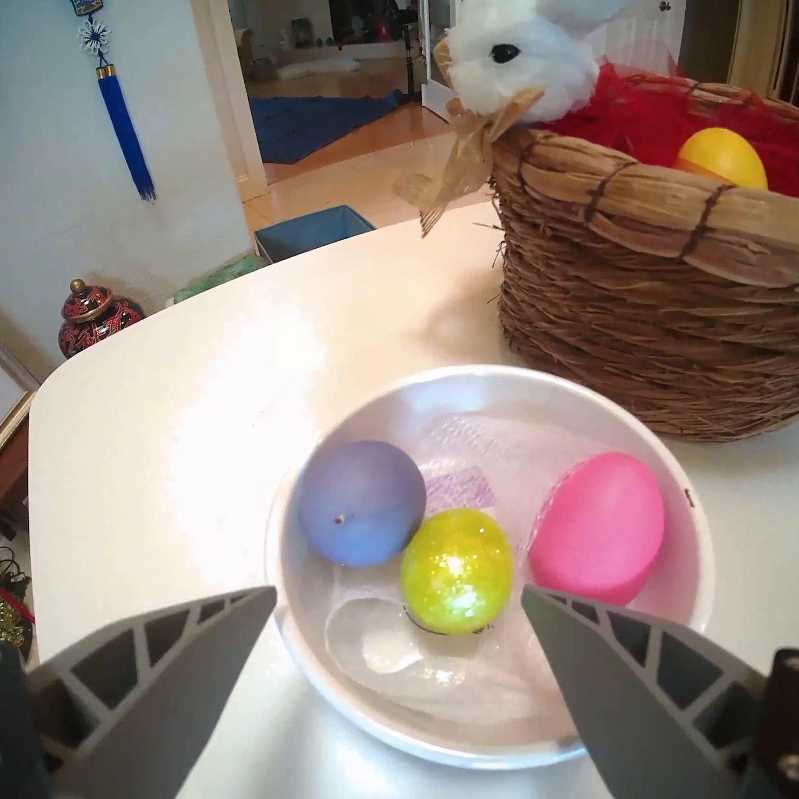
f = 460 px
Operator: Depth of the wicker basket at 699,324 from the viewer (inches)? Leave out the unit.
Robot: 6.3
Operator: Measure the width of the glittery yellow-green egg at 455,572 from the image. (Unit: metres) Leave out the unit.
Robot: 0.035
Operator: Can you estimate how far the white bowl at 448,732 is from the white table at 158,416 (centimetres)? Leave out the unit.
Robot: 23.1
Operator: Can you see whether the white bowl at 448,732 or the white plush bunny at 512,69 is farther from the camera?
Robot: white plush bunny
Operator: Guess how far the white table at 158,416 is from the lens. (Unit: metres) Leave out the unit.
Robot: 0.258
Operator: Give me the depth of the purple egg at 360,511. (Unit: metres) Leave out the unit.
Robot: 0.140
